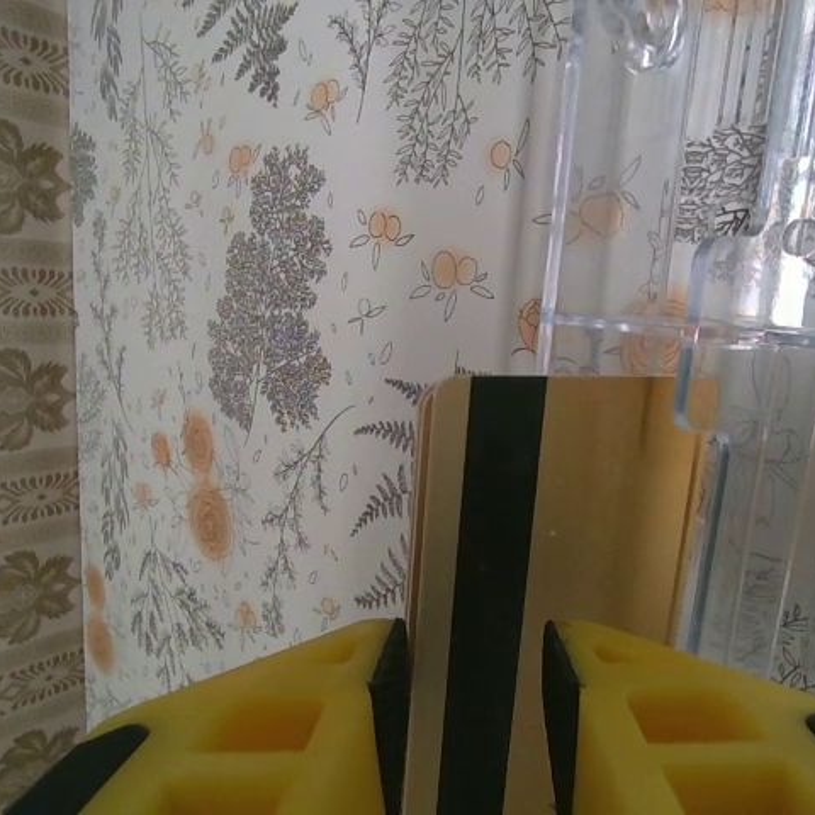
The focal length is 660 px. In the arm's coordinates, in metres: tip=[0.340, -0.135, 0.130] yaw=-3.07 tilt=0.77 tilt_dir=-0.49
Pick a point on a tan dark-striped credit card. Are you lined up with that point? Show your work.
Tan dark-striped credit card: at (593, 511)
Going straight down, the gripper lands at: (484, 645)
Offset right in the image ~ 0.008 m
Offset up in the image ~ 0.017 m
Image right, in the arm's axes = (cos(yaw), sin(yaw)) = (cos(-3.07), sin(-3.07)) = (-0.997, -0.072)
Image up, in the arm's axes = (-sin(yaw), cos(yaw)) = (0.072, -0.997)
Move = offset right * image right + offset up * image up = 0.008 * (-0.997, -0.072) + 0.017 * (0.072, -0.997) = (-0.007, -0.018) m
Target = tip + move = (0.340, -0.135) + (-0.007, -0.018) = (0.333, -0.153) m
Distance to move = sqrt((-0.007)**2 + (-0.018)**2) = 0.019 m
Lined up (within 0.02 m)? 0.019 < 0.02, so yes
